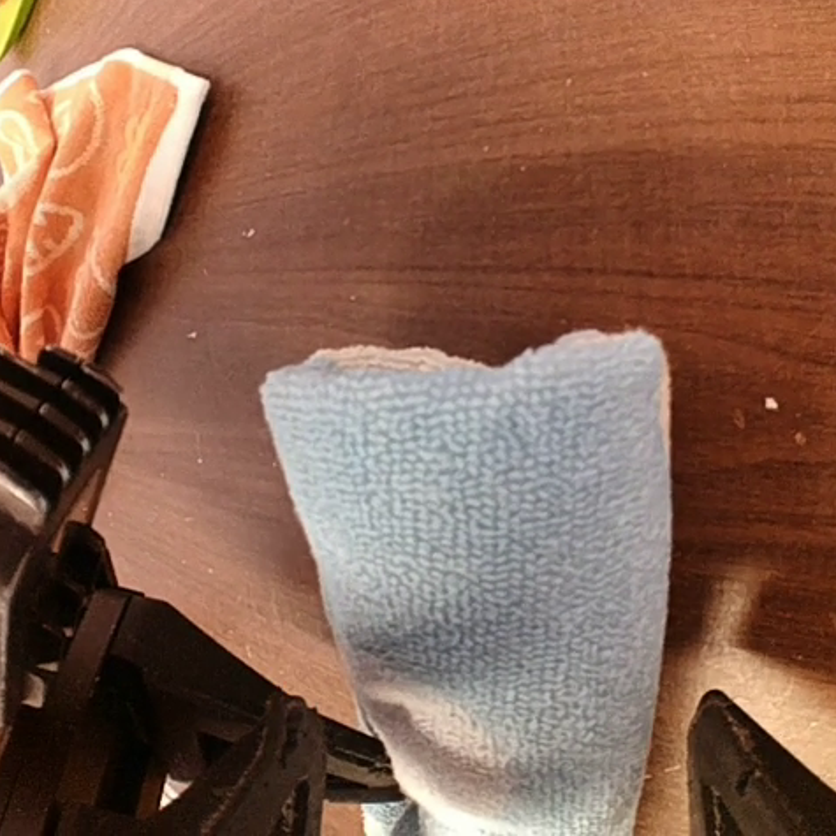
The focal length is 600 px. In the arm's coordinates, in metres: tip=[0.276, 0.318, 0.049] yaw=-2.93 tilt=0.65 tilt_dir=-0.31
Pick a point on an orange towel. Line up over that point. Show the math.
Orange towel: at (90, 148)
Going straight down, the gripper lands at: (502, 729)
Offset right in the image ≈ -0.228 m
Offset up in the image ≈ 0.164 m
Image right, in the arm's axes = (cos(yaw), sin(yaw)) = (cos(-2.93), sin(-2.93)) = (-0.978, -0.210)
Image up, in the arm's axes = (-sin(yaw), cos(yaw)) = (0.210, -0.978)
Move = offset right × image right + offset up × image up = -0.228 × (-0.978, -0.210) + 0.164 × (0.210, -0.978) = (0.257, -0.113) m
Goal = tip + move = (0.276, 0.318) + (0.257, -0.113) = (0.533, 0.205) m
Distance to move = √(0.257² + (-0.113)²) = 0.281 m
Lined up already (within 0.02 m)? 0.281 ≥ 0.02, so no
